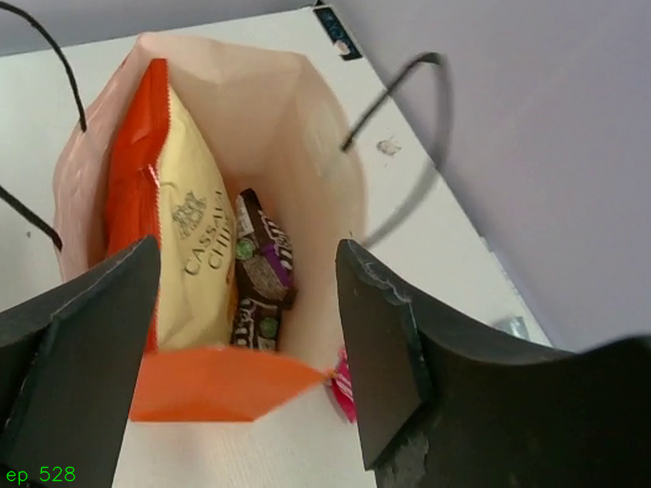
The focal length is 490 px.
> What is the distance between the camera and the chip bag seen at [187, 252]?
That's 31.6 cm.
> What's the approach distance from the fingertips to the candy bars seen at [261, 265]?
12.6 cm ahead.
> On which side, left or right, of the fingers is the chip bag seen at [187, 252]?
Easy: left.
